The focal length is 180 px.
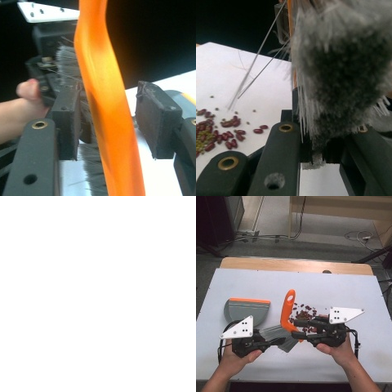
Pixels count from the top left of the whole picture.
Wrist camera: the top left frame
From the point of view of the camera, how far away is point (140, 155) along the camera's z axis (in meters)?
0.31

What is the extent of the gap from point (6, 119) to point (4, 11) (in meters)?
0.78

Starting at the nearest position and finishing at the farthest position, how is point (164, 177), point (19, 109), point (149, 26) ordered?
point (164, 177)
point (19, 109)
point (149, 26)

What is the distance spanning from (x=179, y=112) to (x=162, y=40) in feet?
3.44

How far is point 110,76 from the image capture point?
0.09 meters

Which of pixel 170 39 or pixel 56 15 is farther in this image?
pixel 170 39

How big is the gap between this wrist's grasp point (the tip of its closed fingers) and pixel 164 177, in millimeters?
216

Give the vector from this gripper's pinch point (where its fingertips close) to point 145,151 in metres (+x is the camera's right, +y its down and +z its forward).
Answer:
(0.078, 0.090, 0.207)

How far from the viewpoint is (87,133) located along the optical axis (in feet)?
0.45

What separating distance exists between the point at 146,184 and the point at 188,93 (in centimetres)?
26.7

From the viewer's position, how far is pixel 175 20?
95.4 cm

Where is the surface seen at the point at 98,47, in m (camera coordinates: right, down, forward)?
(0.000, -0.025, 0.088)

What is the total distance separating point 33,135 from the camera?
2.45 inches

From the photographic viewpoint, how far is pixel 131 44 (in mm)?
1006

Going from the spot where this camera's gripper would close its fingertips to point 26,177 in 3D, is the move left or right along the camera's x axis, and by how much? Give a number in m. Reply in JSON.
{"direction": "left", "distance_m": 0.026}

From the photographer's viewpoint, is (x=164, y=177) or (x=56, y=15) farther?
(x=164, y=177)

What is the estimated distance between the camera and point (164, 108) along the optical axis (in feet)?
0.23

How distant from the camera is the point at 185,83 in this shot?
1.599 feet

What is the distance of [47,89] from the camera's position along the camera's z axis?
0.580 ft

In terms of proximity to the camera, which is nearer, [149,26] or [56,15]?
[56,15]

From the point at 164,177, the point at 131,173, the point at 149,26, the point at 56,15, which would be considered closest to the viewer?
the point at 131,173

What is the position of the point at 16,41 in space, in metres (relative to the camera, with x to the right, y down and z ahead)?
(-0.433, -0.299, 0.939)

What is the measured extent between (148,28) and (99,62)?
0.99m

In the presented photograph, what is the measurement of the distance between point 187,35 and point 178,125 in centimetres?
110.4

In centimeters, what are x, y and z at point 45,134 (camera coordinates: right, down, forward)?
(-1.9, 1.3, 6.3)

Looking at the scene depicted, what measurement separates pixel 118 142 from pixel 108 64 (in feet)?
0.13

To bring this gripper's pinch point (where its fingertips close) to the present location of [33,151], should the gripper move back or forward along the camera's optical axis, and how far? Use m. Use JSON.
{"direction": "back", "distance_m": 0.058}
